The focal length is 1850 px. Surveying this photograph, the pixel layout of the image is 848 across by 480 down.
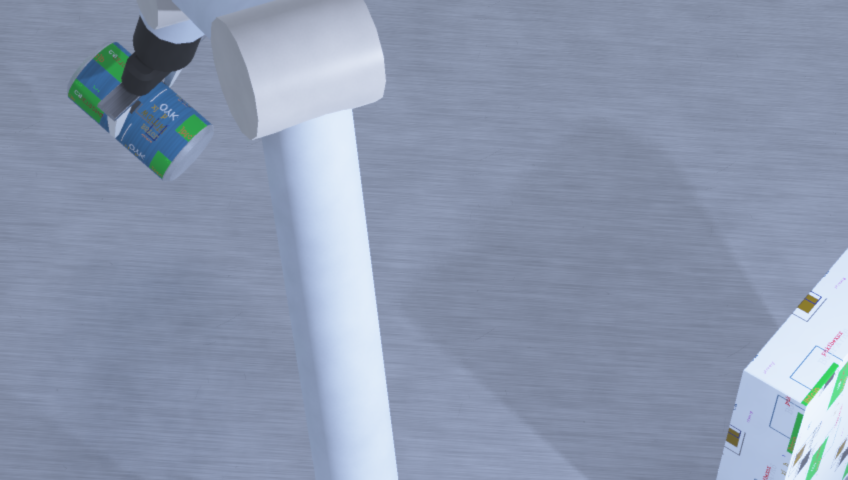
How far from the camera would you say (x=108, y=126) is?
5.345ft

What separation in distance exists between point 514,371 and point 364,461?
401 mm

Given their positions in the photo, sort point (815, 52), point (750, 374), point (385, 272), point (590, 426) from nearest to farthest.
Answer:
point (750, 374) < point (590, 426) < point (385, 272) < point (815, 52)

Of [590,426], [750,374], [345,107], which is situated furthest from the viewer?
[590,426]

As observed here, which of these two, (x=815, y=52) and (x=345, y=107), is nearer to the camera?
(x=345, y=107)

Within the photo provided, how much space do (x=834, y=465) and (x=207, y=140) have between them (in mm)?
612

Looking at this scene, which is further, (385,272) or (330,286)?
(385,272)

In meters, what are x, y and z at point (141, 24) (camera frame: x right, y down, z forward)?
(-0.228, -0.174, 1.492)

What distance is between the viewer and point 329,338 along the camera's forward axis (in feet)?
4.036

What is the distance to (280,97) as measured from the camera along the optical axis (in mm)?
1107

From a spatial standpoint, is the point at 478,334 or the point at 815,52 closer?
the point at 478,334

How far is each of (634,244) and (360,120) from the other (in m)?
0.314

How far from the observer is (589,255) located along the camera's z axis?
5.808 ft

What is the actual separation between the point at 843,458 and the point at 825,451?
0.092 metres

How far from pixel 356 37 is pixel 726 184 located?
31.56 inches

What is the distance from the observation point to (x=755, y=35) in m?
1.990

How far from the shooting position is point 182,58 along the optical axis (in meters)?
1.513

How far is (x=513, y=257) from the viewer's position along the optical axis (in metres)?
1.766

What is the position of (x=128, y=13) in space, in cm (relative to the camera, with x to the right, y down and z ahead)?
(-31.7, -24.3, 198.7)

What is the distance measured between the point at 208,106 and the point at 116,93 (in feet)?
1.140

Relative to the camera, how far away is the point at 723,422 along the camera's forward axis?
64.61 inches

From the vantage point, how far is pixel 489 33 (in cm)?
198.1

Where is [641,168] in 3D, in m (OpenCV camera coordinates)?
(0.217, -0.072, 1.851)
